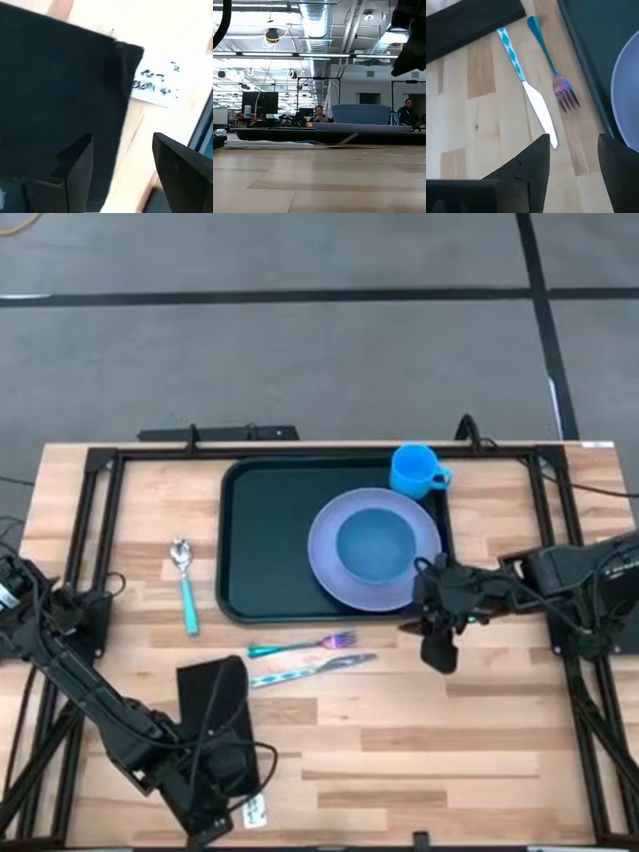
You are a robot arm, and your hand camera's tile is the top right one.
From the fork at (554, 72), how far is the spot at pixel (526, 87)? No need to be exact. 5 cm
More than 44 cm between the camera and the fork at (554, 72)? Answer yes or no. No
How far does the camera sit from the spot at pixel (465, 93)? No need to be exact. 32 cm
How far is the spot at pixel (569, 142) located from the spot at pixel (465, 93)? No need to be exact. 18 cm
State how much farther from the camera the spot at pixel (573, 31) is than the spot at pixel (569, 142). No need to be exact. 5 cm
How far is the spot at pixel (594, 165) from where the picture was taken? No need to be exact. 22 cm
